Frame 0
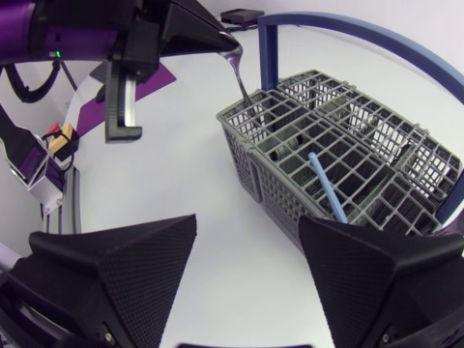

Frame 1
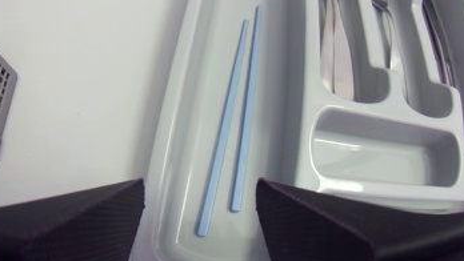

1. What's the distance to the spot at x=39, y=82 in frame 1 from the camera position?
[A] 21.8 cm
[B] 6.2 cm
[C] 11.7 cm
A
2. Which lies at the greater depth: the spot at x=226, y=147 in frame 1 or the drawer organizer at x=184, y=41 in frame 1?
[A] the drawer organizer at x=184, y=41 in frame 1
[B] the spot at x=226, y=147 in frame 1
B
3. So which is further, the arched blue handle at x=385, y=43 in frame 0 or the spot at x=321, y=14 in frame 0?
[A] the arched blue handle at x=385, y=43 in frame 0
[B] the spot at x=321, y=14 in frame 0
B
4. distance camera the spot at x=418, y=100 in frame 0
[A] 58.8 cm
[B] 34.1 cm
B
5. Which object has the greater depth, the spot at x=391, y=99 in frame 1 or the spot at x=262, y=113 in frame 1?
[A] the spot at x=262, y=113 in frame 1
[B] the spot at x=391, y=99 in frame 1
A
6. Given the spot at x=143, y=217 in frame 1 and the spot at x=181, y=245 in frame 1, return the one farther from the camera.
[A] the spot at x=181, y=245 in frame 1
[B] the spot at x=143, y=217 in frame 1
A
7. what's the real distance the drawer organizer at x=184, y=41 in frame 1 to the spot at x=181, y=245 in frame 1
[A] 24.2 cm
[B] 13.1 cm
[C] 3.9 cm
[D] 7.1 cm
B
